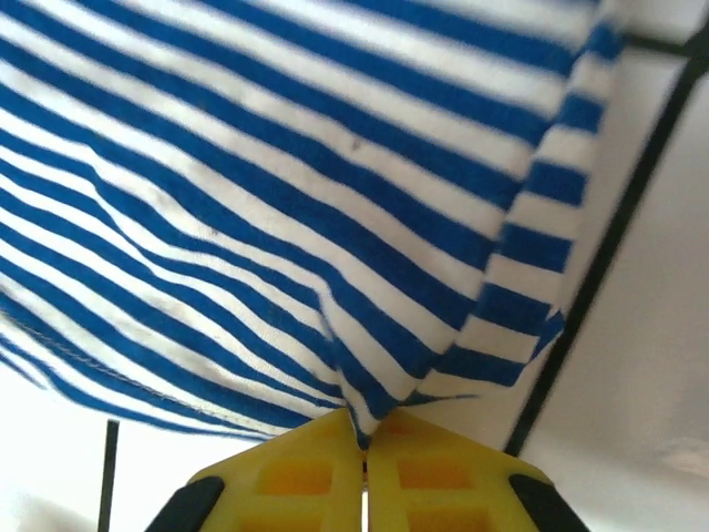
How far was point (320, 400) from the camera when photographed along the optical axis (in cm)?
9.5

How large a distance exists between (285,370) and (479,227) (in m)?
0.050

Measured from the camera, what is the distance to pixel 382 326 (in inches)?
3.40

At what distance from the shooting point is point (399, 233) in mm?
84

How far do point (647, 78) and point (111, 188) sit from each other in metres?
0.106

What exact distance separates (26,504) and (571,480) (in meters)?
0.166

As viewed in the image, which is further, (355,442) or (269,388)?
(269,388)

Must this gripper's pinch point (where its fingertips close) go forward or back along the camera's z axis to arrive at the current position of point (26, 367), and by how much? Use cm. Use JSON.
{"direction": "forward", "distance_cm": 2.1}

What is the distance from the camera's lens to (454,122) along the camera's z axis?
0.078 meters

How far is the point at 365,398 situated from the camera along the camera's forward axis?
0.087m

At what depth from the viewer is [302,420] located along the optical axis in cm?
9.8

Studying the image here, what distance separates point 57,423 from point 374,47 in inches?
5.37

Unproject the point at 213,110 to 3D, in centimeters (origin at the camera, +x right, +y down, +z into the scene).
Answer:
(-2.8, -3.2, 8.7)

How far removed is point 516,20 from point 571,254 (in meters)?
0.042

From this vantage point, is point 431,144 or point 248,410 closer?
point 431,144

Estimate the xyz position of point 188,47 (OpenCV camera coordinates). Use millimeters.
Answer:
(-33, -44, 86)

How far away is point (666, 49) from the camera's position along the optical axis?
71 mm

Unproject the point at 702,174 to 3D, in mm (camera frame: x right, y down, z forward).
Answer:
(60, -17, 75)

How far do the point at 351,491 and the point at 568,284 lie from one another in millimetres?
55

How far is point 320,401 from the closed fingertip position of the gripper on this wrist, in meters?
0.011

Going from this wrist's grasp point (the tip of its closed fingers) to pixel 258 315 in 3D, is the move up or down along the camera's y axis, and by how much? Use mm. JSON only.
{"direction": "up", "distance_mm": 25}

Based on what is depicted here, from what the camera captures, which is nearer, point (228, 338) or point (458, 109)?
point (458, 109)

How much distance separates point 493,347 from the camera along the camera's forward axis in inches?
3.36

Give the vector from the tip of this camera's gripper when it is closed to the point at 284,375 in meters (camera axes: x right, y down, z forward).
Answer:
(-0.017, -0.012, 0.003)

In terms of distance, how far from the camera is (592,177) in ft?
0.258
